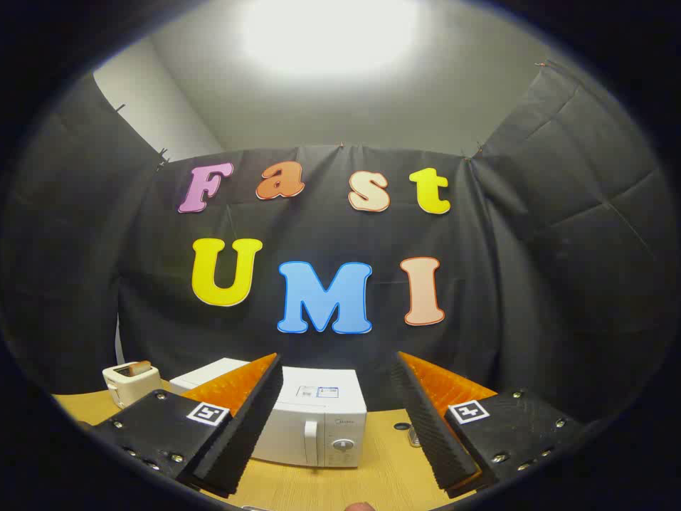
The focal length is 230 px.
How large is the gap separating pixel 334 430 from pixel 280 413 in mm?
99

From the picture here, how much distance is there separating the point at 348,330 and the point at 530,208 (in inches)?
33.53

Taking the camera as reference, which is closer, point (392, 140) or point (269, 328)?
point (269, 328)

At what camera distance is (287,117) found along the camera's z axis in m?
2.273

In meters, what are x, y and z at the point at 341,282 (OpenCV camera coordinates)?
(0.003, 0.117, 0.867)

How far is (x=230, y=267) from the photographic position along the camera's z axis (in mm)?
891

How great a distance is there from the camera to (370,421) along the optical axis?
571 mm

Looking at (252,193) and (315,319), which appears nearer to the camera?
(315,319)

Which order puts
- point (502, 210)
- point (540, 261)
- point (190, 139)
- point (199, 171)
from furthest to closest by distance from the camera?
point (190, 139), point (199, 171), point (502, 210), point (540, 261)

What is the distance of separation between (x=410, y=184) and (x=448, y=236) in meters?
0.349

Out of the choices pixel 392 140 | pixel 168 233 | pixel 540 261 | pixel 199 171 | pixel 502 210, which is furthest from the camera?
pixel 392 140

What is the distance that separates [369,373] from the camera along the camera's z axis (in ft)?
2.419

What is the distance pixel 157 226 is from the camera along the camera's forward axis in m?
0.938

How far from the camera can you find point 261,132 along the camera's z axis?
8.160 feet

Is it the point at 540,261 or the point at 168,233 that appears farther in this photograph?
the point at 168,233

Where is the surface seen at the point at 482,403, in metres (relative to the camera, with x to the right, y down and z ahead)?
(0.060, 0.071, 0.064)

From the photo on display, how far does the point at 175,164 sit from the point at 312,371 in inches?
60.78

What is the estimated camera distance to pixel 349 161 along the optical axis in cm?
110.4

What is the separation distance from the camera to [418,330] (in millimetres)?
795

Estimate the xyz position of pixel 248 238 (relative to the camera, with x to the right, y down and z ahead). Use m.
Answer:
(-0.391, -0.084, 0.941)

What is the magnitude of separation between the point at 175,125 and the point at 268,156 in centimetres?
168.3

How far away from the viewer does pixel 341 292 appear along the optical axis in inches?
33.62

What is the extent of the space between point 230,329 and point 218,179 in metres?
0.868
